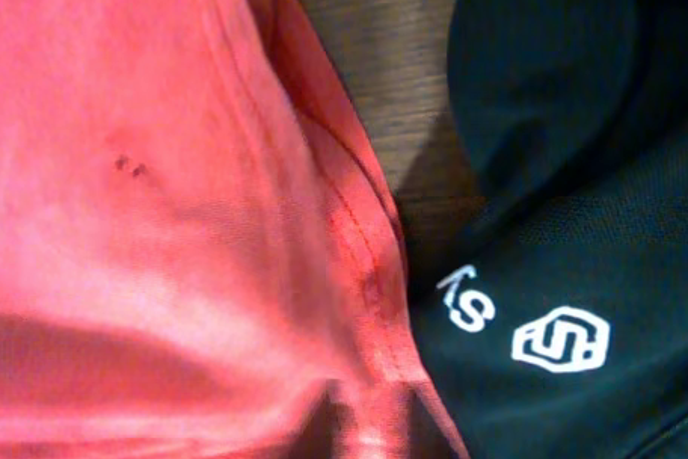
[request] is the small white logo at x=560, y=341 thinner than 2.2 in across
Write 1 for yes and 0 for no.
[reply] 1
